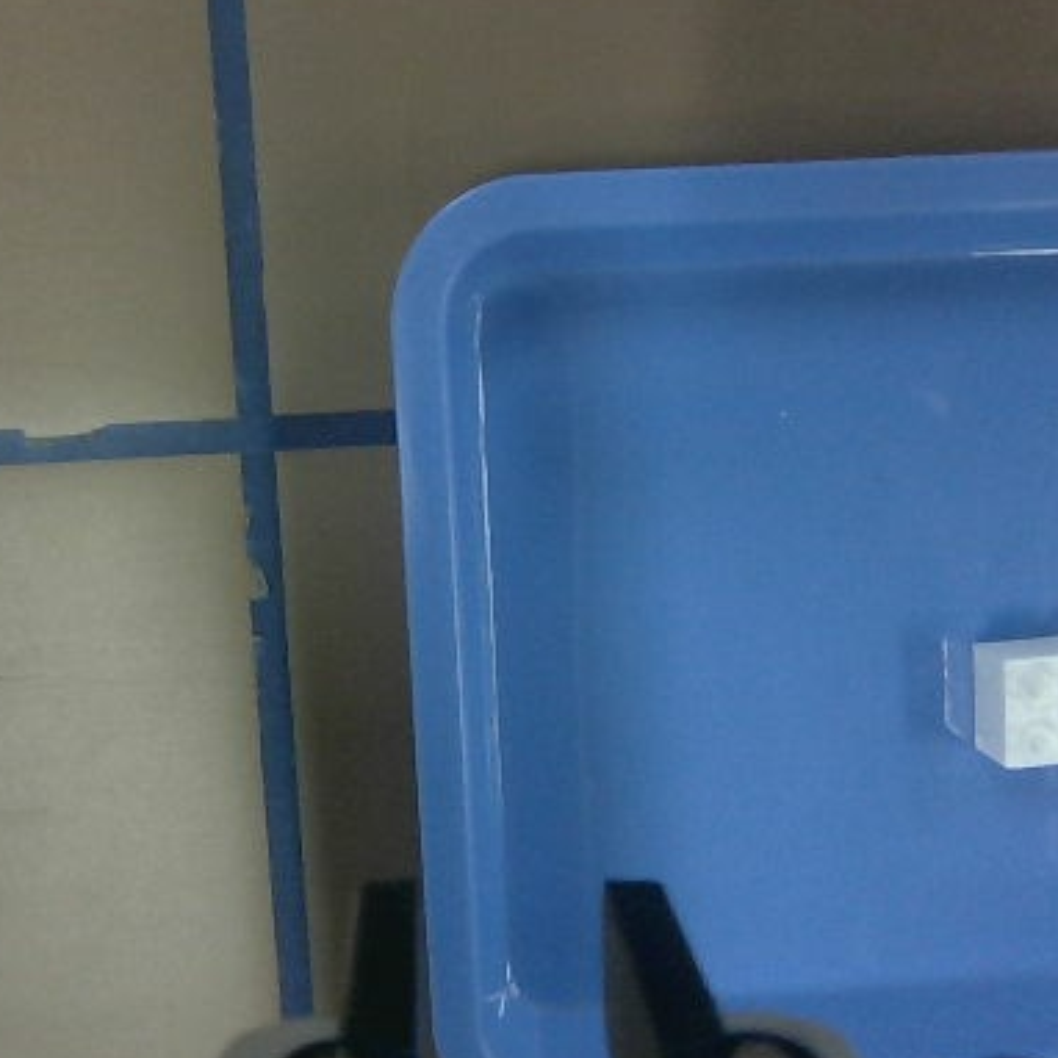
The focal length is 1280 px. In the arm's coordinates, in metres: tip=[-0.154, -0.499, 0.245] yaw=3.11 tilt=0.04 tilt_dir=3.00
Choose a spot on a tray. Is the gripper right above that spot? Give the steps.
Tray: at (763, 438)
Where the gripper would land: (425, 624)
Gap right in the picture ≈ 0.107 m
Gap up in the picture ≈ 0.049 m
Picture right, in the arm's axes = (cos(yaw), sin(yaw)) = (cos(3.11), sin(3.11)) = (-1.000, 0.032)
Picture up, in the arm's axes = (-sin(yaw), cos(yaw)) = (-0.032, -1.000)
Move = gap right × picture right + gap up × picture up = 0.107 × (-1.000, 0.032) + 0.049 × (-0.032, -1.000) = (-0.109, -0.046) m
Target = tip + move = (-0.154, -0.499) + (-0.109, -0.046) = (-0.263, -0.545) m
Length of the move = √((-0.109)² + (-0.046)²) = 0.118 m
Lined up (within 0.02 m)? 0.118 ≥ 0.02, so no
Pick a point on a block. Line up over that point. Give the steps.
Block: at (1045, 691)
Where the gripper would land: (425, 624)
Gap right in the picture ≈ 0.189 m
Gap up in the picture ≈ -0.027 m
Picture right, in the arm's axes = (cos(yaw), sin(yaw)) = (cos(3.11), sin(3.11)) = (-1.000, 0.032)
Picture up, in the arm's axes = (-sin(yaw), cos(yaw)) = (-0.032, -1.000)
Move = gap right × picture right + gap up × picture up = 0.189 × (-1.000, 0.032) + (-0.027) × (-0.032, -1.000) = (-0.188, 0.033) m
Target = tip + move = (-0.154, -0.499) + (-0.188, 0.033) = (-0.342, -0.466) m
Length of the move = √((-0.188)² + 0.033²) = 0.191 m
Lined up to begin with (within 0.02 m)? 0.191 ≥ 0.02, so no
